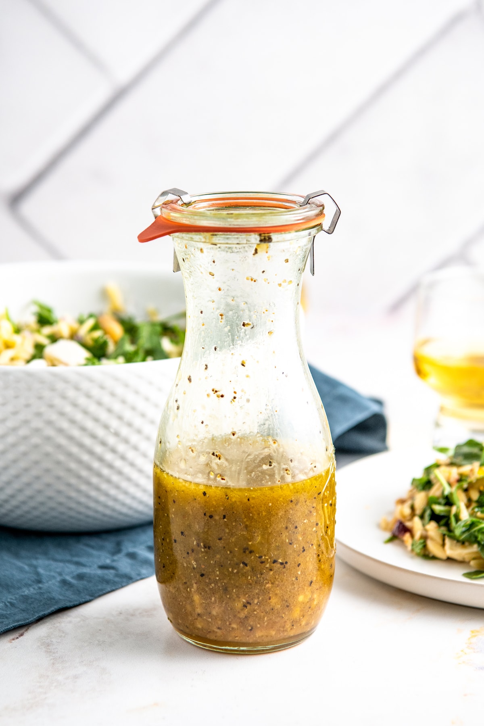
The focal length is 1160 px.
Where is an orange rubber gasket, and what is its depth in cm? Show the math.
Position in the image: (181, 227)
Opposite edges: (138, 236), (322, 221)
Span in the image = sqrt((322 - 138)**2 + (236 - 221)**2) = 185 px
Physical span ~ 7.2 cm
Depth = focal length * physical span / span in the image = 1160 * 7.2 / 185 = 45.1 cm
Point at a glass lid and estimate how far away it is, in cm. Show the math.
Position in the image: (238, 208)
Opposite edges: (152, 207), (322, 210)
Span in the image = sqrt((322 - 152)**2 + (210 - 207)**2) = 170 px
Physical span ~ 6.9 cm
Depth = focal length * physical span / span in the image = 1160 * 6.9 / 170 = 47.1 cm
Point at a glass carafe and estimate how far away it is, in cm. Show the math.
Position in the image: (242, 429)
Opposite edges: (242, 193), (245, 650)
Span in the image = sqrt((245 - 242)**2 + (650 - 193)**2) = 457 px
Physical span ~ 18.6 cm
Depth = focal length * physical span / span in the image = 1160 * 18.6 / 457 = 47.2 cm
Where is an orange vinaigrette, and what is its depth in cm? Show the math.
Position in the image: (244, 559)
Opposite edges: (155, 558), (334, 560)
Span in the image = sqrt((334 - 155)**2 + (560 - 558)**2) = 179 px
Physical span ~ 7.3 cm
Depth = focal length * physical span / span in the image = 1160 * 7.3 / 179 = 47.3 cm
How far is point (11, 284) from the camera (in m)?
0.698
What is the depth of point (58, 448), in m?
0.565
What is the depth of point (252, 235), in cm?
45.1
